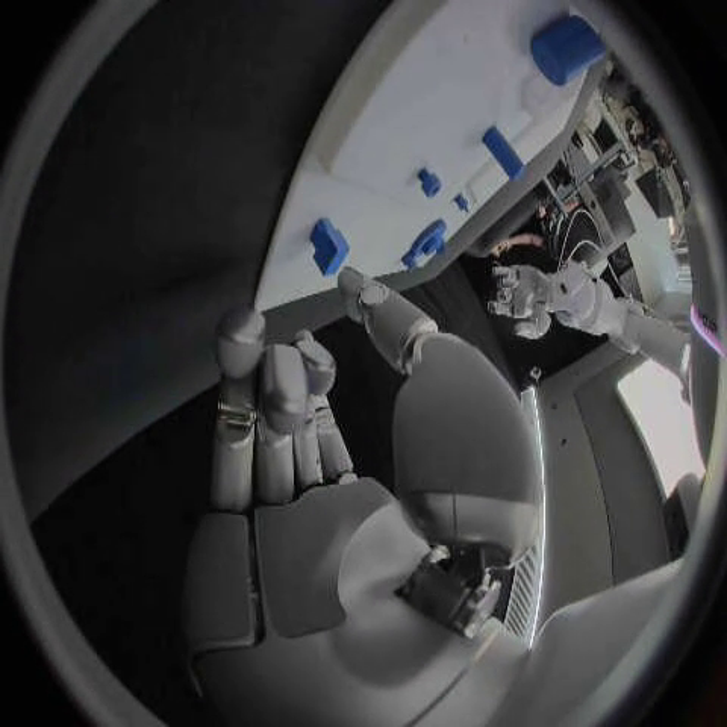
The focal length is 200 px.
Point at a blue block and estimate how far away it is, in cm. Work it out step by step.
Location: (332, 249)
Edges: (314, 254), (342, 237)
Size in pixels = √((342 - 314)² + (254 - 237)²) = 33 px
Physical size ≈ 2.0 cm
Depth = focal length · physical size / size in pixels = 200 · 2.0 / 33 = 12.1 cm
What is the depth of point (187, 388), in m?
0.169
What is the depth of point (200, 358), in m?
0.152
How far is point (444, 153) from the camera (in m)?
0.107
